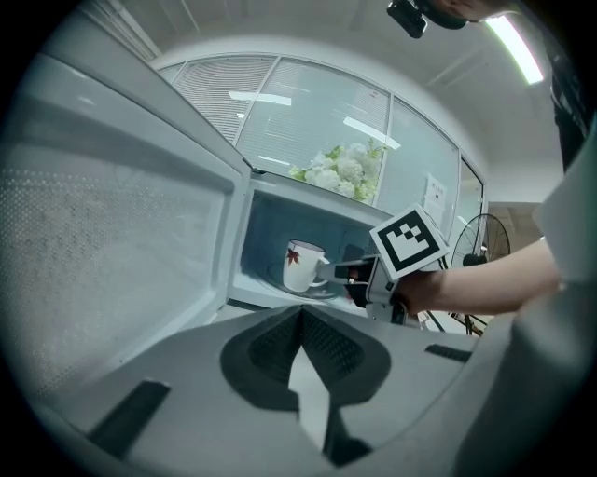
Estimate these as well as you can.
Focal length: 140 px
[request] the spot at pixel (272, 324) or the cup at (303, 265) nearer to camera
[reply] spot at pixel (272, 324)
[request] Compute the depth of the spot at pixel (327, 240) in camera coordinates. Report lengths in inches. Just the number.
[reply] 19.7
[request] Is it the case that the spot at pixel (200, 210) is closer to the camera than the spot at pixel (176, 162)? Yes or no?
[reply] No.
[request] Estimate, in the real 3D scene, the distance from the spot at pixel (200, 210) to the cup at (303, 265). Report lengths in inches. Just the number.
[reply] 7.5
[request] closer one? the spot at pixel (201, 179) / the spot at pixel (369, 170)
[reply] spot at pixel (201, 179)
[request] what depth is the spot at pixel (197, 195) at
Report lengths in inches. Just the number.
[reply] 4.6
